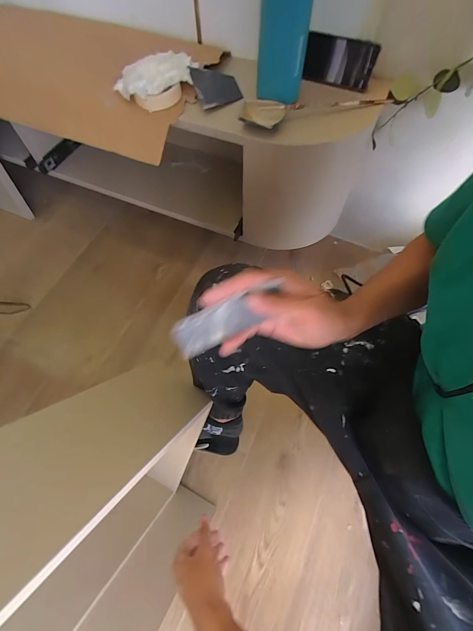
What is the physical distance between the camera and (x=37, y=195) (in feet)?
3.65

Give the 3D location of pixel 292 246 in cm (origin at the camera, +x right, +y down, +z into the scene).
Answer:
(15.4, -18.8, 82.0)

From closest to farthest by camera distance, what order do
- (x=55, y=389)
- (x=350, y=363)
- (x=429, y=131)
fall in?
(x=350, y=363), (x=429, y=131), (x=55, y=389)

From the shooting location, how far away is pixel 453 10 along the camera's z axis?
53.6 centimetres

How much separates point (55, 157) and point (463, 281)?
1.12 meters

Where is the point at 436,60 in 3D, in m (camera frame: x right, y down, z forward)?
(0.404, -0.514, 0.605)

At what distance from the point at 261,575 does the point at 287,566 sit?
6.2 cm

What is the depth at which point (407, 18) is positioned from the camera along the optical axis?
21.34 inches

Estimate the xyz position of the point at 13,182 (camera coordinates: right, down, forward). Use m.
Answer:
(-0.786, -0.469, 1.055)

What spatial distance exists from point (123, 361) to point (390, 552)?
0.75 m

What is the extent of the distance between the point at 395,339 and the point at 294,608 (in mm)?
617

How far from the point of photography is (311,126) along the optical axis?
1.901 feet

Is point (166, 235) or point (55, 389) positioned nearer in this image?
point (55, 389)

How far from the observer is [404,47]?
1.909 ft

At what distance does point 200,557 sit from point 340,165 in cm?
75.7

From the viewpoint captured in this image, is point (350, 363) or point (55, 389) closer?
point (350, 363)

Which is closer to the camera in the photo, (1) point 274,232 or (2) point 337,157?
(2) point 337,157

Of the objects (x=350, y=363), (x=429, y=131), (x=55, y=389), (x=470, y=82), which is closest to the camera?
(x=350, y=363)

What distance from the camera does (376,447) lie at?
1.376 feet

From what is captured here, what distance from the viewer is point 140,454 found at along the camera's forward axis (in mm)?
501

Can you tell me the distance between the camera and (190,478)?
0.74 metres

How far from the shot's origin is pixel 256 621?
2.026ft

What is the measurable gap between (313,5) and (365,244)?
0.67 metres
